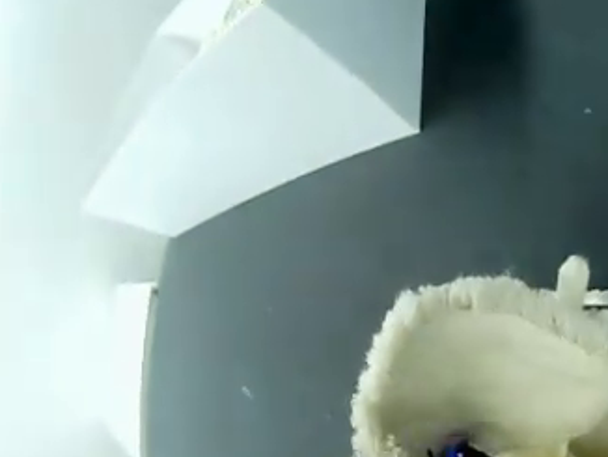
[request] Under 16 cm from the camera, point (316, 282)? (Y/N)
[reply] N
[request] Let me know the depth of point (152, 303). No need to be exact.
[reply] 93 cm
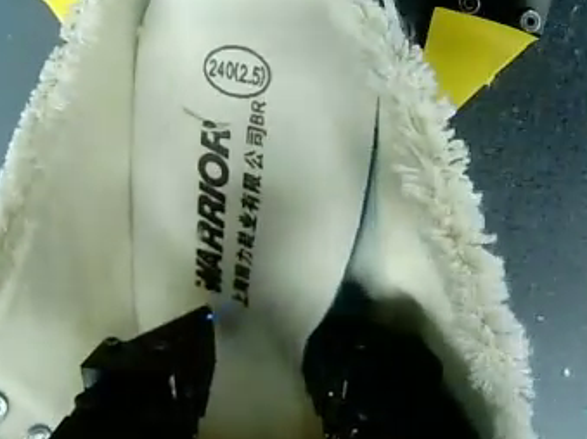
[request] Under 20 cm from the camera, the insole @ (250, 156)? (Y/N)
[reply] Y
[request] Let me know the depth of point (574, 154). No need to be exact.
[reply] 8 cm
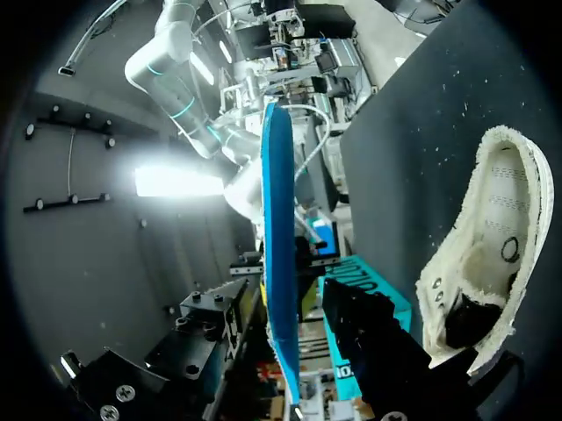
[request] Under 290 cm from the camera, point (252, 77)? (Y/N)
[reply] Y
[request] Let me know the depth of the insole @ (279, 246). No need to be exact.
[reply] 8 cm
